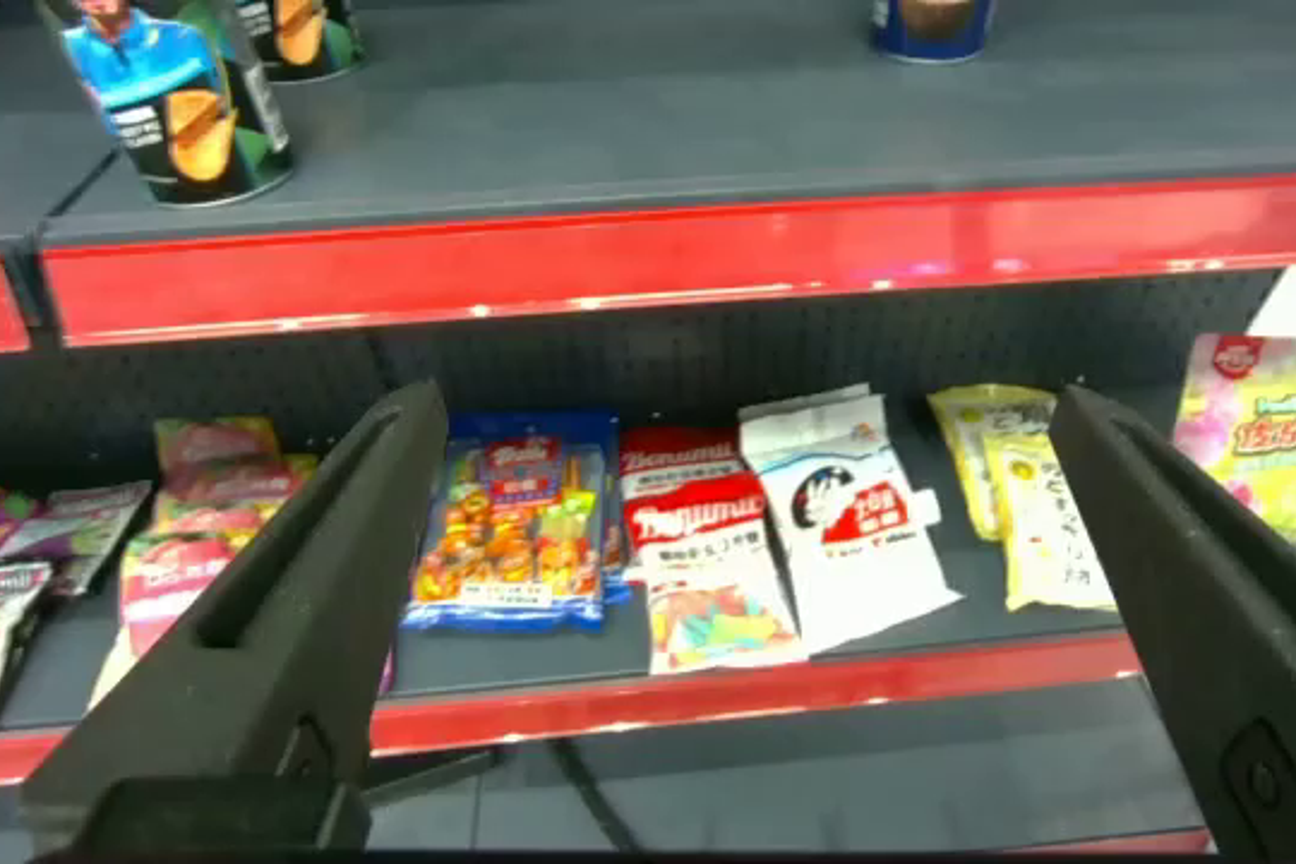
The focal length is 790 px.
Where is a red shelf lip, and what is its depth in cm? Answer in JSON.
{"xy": [582, 262], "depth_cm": 33.4}
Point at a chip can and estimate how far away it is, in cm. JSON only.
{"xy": [159, 51], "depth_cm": 29.9}
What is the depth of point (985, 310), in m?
0.773
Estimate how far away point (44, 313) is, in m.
0.336
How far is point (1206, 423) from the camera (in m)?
0.636
